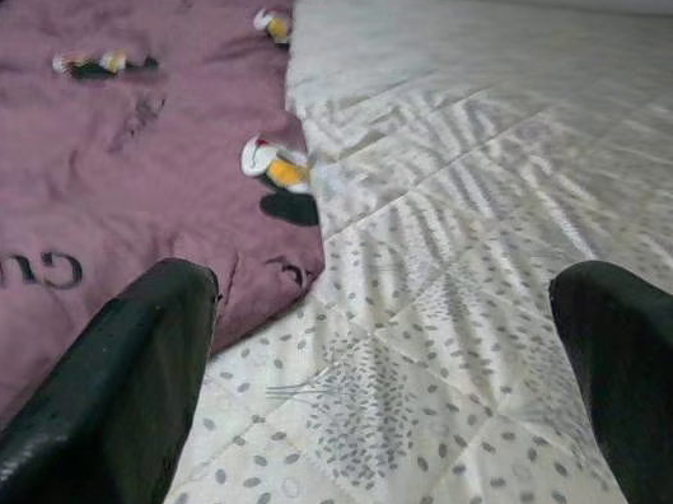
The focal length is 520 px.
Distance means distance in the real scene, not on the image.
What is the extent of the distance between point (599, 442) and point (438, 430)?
0.748ft

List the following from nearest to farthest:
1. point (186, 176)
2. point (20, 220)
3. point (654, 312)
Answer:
1. point (654, 312)
2. point (20, 220)
3. point (186, 176)

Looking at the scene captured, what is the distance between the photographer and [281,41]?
2.708 ft

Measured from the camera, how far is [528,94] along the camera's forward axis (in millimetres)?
783

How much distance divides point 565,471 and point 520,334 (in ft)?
0.35

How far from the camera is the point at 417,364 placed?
344 millimetres

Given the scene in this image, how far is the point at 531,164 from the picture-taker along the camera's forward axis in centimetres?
59.4

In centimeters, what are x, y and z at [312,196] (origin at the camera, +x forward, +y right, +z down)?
(47.7, -2.2, -5.1)

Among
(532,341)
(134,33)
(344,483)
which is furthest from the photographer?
(134,33)

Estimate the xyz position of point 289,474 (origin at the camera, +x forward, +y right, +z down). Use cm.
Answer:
(27.5, -2.5, 11.7)

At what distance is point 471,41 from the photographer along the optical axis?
1.00 meters

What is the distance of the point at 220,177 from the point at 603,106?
61.7 centimetres

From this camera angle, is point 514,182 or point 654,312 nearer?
point 654,312

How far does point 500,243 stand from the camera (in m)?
0.46

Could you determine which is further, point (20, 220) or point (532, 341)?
point (532, 341)

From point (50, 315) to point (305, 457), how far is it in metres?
0.15

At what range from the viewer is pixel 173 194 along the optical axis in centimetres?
44.3

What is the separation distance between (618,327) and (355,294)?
0.32 m

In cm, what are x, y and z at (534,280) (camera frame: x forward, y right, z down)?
(42.4, 16.3, 2.4)

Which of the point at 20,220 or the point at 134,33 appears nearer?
the point at 20,220

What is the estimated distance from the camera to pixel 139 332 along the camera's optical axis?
6.9cm

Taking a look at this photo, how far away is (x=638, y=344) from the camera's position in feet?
0.24

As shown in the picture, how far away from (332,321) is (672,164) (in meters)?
0.52
